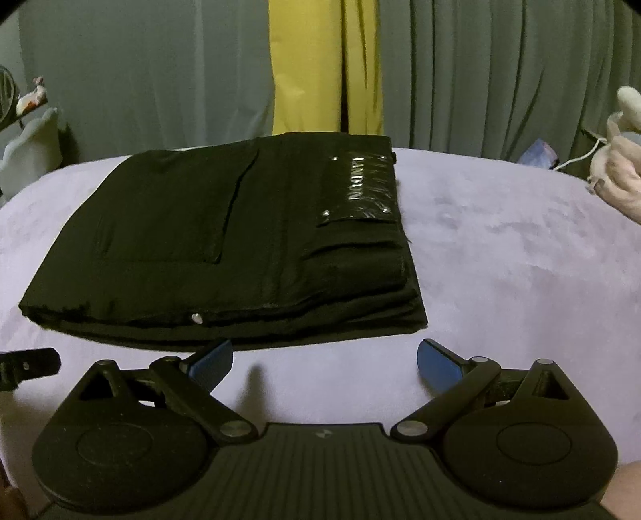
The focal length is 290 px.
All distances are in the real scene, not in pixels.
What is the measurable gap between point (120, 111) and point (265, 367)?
4.762 ft

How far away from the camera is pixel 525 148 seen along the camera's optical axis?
2.945ft

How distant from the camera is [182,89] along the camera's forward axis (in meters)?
0.929

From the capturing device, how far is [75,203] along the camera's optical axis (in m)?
0.359

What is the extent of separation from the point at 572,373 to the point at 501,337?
65mm

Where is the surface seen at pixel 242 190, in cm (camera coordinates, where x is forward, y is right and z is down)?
(23.5, -6.6, -6.4)

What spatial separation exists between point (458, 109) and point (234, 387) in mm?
1071

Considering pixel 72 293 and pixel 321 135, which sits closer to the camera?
pixel 72 293

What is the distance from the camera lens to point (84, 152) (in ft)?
3.830

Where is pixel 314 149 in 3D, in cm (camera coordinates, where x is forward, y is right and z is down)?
(26.1, -0.8, -11.0)

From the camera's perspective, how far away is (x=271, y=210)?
223 millimetres

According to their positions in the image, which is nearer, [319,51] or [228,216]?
[228,216]

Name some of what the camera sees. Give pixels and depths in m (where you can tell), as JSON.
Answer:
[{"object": "shiny waistband label", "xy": [363, 188], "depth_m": 0.213}, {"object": "soft toy", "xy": [619, 160]}, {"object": "pants", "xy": [224, 240], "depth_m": 0.208}, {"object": "yellow panel", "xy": [321, 64], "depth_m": 0.784}]

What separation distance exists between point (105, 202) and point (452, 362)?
0.338m

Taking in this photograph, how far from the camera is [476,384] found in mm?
75

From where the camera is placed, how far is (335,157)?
250 mm

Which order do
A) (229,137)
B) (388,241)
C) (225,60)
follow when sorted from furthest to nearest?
(229,137) > (225,60) > (388,241)

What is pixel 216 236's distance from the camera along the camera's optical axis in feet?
0.683
